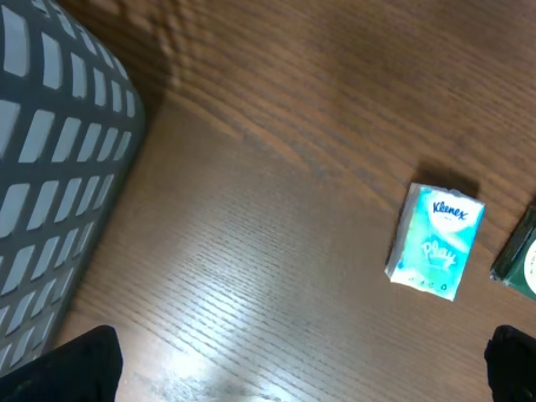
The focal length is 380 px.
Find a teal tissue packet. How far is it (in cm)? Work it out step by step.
Pixel: (442, 213)
Opposite edges: (418, 288), (450, 190)
Size in pixels = √((450 − 418)² + (288 − 190)²) = 103 px
True size ≈ 7.5 cm
Distance from the camera = focal length × true size / size in pixels = 380 × 7.5 / 103 = 27.7 cm
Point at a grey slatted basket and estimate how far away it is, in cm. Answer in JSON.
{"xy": [33, 113], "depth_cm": 15.3}
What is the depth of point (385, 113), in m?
0.298
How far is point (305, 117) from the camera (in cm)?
30.1
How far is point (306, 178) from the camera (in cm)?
30.6
